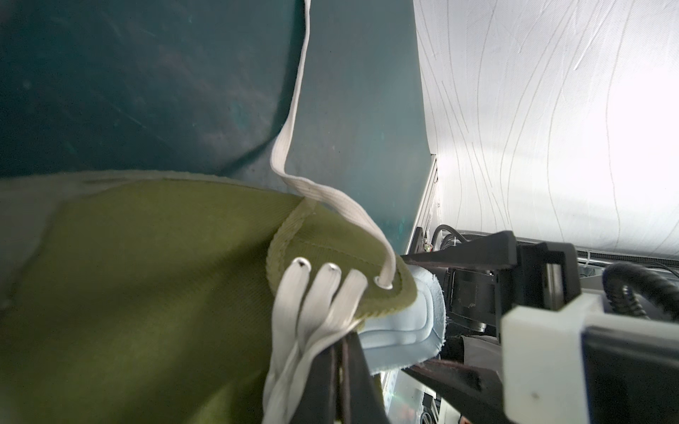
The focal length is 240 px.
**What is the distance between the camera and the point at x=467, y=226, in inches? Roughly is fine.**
About 28 inches.

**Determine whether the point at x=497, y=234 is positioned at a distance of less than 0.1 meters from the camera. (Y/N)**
N.

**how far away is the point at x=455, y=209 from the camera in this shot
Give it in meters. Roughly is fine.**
About 0.68 meters.

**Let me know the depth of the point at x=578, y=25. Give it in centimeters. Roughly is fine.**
About 34 centimeters.

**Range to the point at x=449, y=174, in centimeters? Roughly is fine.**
About 60 centimeters.

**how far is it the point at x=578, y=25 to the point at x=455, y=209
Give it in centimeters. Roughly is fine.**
About 42 centimeters.

